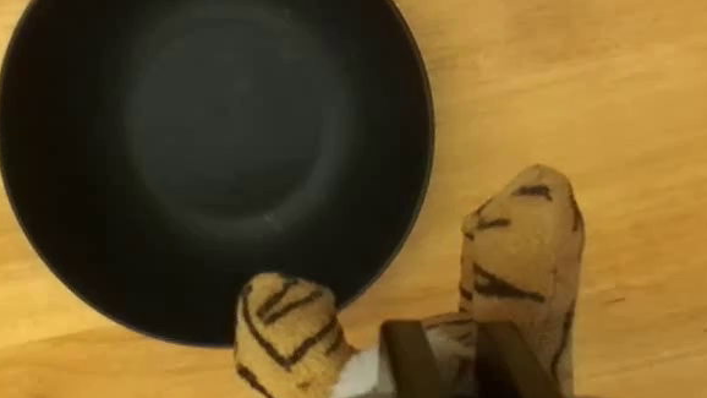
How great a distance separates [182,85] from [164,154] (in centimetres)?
3.3

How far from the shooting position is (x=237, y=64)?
1.333ft

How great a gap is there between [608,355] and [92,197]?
10.19 inches

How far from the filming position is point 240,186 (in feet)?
1.364

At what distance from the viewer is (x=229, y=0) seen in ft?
1.296

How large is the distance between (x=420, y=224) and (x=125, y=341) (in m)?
0.154

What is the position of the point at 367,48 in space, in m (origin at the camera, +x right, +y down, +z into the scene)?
(0.005, -0.061, 0.379)

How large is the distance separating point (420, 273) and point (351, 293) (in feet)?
0.243

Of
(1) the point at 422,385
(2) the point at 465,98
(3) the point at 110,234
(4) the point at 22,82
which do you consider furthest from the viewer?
(2) the point at 465,98

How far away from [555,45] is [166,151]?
18.1cm

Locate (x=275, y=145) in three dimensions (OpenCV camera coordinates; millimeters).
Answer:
(-36, -24, 414)

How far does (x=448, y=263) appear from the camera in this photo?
43.3 cm

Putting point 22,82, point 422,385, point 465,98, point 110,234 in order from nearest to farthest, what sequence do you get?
point 422,385
point 22,82
point 110,234
point 465,98

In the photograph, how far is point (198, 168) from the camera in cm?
41.3

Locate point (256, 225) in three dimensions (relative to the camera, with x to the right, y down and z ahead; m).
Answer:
(-0.046, 0.013, 0.418)

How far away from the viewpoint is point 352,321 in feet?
1.428

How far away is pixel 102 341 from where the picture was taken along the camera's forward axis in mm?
430

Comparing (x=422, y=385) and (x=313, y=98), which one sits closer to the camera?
(x=422, y=385)

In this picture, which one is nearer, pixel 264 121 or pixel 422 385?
pixel 422 385

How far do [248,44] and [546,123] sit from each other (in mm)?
140

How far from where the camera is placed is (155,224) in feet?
1.350

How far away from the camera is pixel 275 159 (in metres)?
0.415
